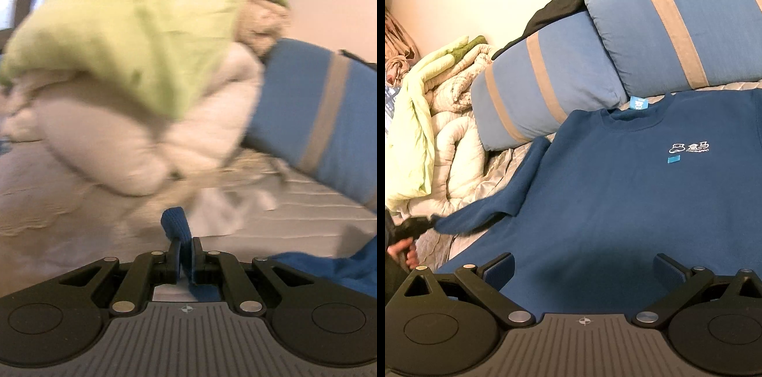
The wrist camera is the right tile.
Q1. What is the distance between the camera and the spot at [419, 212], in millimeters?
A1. 661

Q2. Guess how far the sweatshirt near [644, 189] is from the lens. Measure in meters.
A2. 0.266

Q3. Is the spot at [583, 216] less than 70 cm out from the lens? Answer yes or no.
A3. Yes.

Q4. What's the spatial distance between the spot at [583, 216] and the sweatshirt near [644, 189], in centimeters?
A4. 8.8

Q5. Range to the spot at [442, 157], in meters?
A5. 0.669

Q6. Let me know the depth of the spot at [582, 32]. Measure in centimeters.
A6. 44.9

